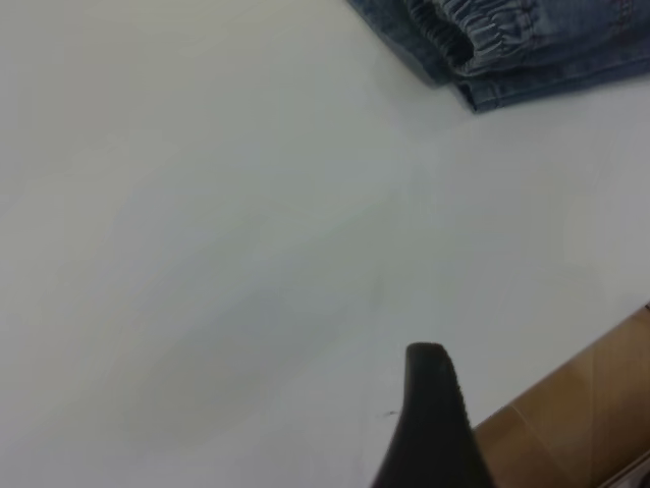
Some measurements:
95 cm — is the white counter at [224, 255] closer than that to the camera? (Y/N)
Y.
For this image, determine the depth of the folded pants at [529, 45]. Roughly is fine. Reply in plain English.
The folded pants at [529, 45] appears at a camera distance of 42 cm.
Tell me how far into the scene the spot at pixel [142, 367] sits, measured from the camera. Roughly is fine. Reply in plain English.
The spot at pixel [142, 367] has a depth from the camera of 42 cm.
